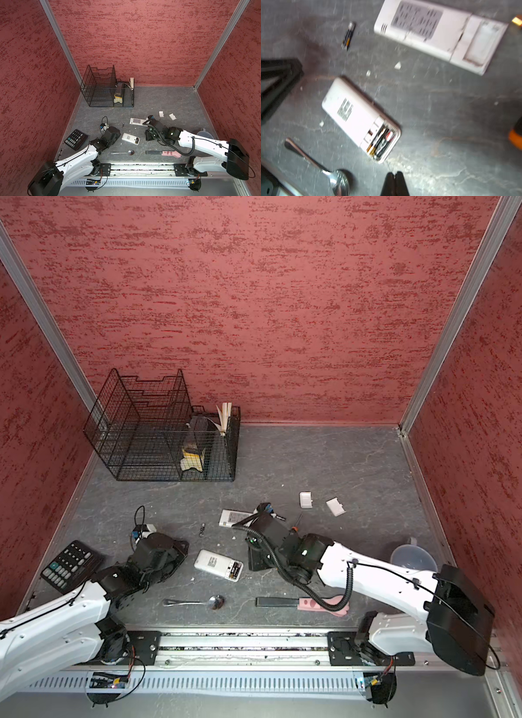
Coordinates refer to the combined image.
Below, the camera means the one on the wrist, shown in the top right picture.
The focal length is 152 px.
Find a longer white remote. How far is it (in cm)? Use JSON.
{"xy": [438, 31], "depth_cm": 18.1}
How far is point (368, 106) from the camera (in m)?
0.211
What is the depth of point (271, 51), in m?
0.326
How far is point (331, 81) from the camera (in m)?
0.259
